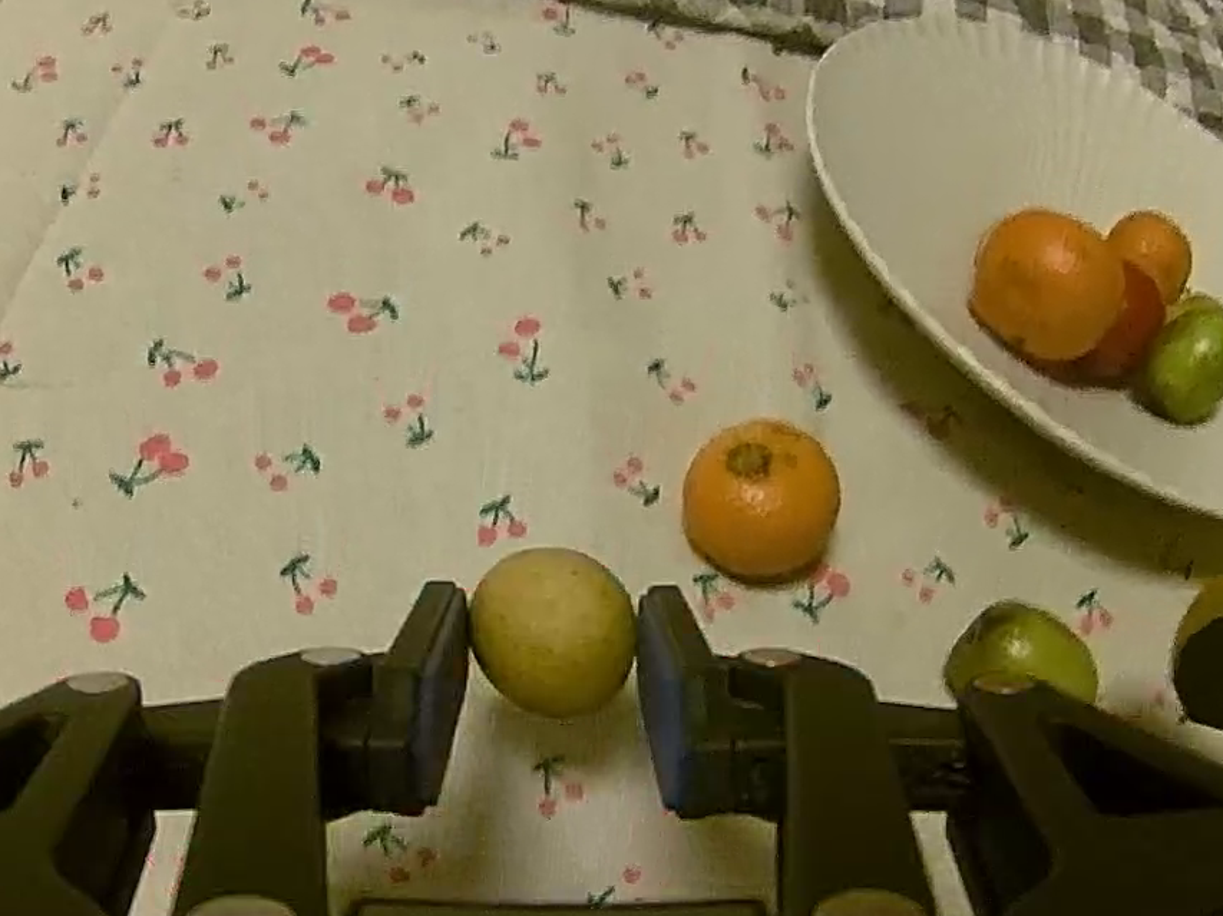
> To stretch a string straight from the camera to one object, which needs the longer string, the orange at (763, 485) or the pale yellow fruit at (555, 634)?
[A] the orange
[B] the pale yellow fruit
A
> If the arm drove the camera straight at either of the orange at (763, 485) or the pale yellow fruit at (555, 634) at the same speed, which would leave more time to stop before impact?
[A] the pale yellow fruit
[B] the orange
B
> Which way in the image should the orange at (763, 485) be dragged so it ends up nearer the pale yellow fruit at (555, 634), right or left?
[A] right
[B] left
B
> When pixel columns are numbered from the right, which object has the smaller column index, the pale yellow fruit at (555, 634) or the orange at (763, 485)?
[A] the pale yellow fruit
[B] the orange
B
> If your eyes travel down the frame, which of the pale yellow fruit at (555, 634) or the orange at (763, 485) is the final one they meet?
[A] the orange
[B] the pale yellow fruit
B
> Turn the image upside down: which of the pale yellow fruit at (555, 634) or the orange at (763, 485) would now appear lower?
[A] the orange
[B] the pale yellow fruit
A
